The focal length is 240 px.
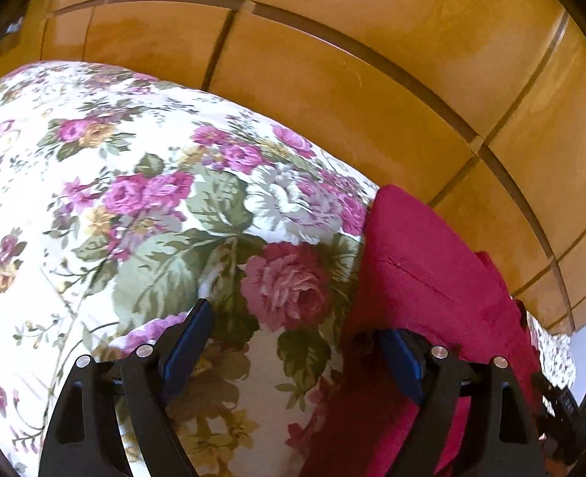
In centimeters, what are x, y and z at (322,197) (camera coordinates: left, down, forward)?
(-2.4, -3.3, 18.7)

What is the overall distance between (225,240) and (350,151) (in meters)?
0.254

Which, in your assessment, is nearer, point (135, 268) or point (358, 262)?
point (135, 268)

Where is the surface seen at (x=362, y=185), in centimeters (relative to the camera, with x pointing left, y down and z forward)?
(-8.2, -6.3, 27.0)

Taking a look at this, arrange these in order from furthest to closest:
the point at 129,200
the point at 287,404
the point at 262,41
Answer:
the point at 262,41 → the point at 129,200 → the point at 287,404

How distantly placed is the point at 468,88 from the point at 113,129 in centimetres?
39.8

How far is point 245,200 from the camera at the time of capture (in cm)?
15.1

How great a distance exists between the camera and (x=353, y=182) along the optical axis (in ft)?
0.858

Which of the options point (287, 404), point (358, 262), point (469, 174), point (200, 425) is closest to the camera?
point (200, 425)

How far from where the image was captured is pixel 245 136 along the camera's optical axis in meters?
0.204

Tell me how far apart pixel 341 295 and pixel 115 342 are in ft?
0.417

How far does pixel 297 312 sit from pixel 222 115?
21.0 centimetres

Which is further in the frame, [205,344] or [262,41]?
[262,41]

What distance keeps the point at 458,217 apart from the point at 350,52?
0.303m

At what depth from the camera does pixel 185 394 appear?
7.8cm

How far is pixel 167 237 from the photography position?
11.6 cm

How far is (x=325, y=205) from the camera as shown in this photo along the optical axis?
18.1cm

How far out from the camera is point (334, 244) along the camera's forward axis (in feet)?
0.532

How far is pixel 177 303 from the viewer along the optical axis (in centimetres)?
10.1

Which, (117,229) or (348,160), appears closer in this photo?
(117,229)

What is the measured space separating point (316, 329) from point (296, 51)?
12.42 inches

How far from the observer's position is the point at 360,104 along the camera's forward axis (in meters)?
0.269

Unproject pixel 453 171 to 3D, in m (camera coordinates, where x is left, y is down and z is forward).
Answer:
(-0.239, -0.101, 0.286)
